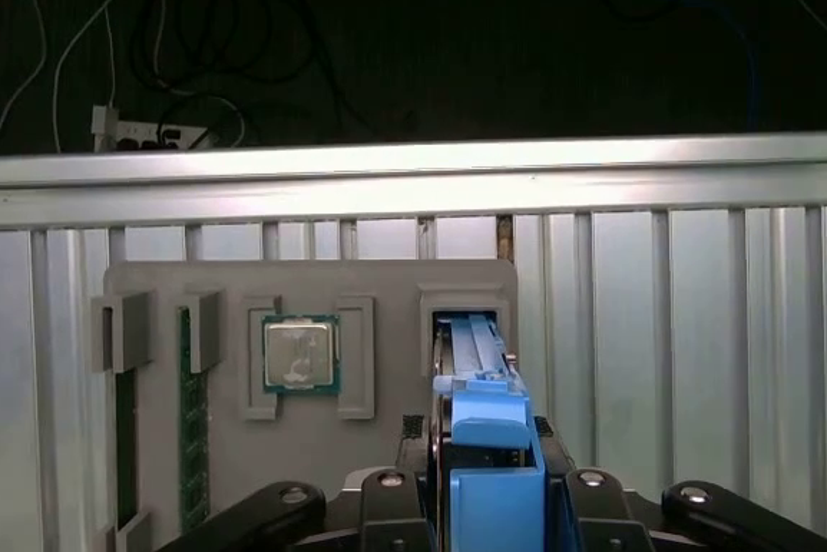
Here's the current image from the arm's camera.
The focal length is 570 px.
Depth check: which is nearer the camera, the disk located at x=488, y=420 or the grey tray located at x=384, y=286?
disk
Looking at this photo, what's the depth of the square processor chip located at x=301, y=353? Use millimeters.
269
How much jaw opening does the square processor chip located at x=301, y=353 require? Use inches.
1.4
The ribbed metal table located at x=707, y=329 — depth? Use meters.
0.290
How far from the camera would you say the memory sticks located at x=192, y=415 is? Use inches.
10.4
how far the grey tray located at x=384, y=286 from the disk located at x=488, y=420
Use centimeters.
15.6
